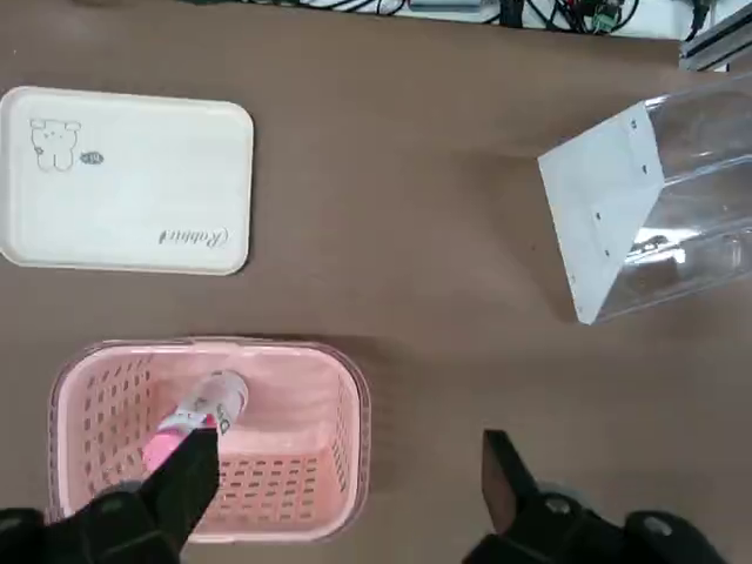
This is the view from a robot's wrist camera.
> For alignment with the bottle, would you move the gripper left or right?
left
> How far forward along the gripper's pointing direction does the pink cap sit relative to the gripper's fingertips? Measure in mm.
220
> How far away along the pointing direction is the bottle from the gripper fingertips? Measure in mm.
326
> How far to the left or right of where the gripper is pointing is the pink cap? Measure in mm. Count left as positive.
+189
